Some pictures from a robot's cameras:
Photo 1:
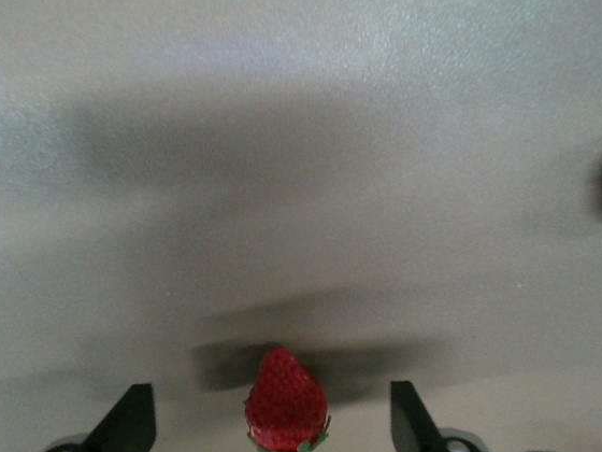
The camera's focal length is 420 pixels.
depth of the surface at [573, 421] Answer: Approximately 16.8 centimeters
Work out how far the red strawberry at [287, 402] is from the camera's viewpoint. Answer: Approximately 14.7 centimeters
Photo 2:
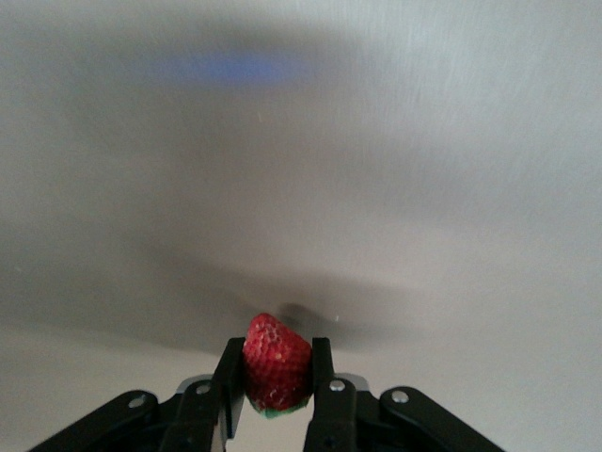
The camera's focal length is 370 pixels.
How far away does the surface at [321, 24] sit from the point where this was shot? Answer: Approximately 11.1 centimeters
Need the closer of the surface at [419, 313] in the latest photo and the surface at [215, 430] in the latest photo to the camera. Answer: The surface at [215, 430] in the latest photo
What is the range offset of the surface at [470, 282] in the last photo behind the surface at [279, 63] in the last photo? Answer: Approximately 3.5 centimeters
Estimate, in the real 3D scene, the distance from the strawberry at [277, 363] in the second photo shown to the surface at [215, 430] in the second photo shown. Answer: Approximately 4.2 centimeters
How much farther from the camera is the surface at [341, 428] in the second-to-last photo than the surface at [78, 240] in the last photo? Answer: 2.7 centimeters
